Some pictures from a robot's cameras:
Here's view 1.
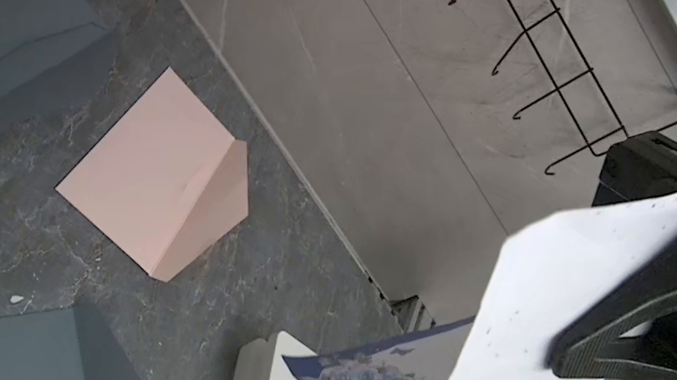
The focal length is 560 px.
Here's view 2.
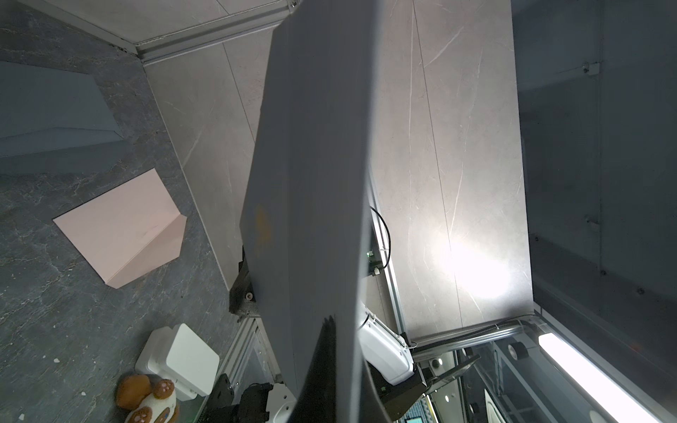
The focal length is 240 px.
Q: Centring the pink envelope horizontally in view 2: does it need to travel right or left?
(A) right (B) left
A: (A) right
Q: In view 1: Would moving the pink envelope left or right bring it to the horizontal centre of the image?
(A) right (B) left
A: (A) right
